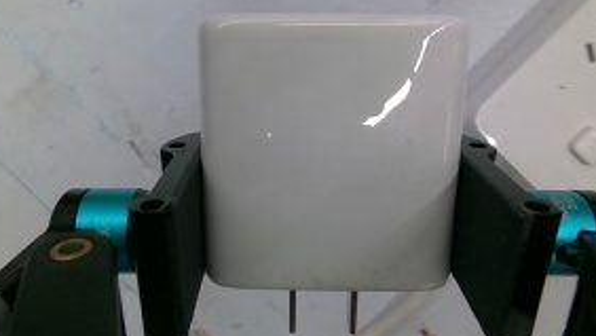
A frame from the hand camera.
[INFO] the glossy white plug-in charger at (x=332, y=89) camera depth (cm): 8.4
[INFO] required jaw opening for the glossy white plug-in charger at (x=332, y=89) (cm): 4.8
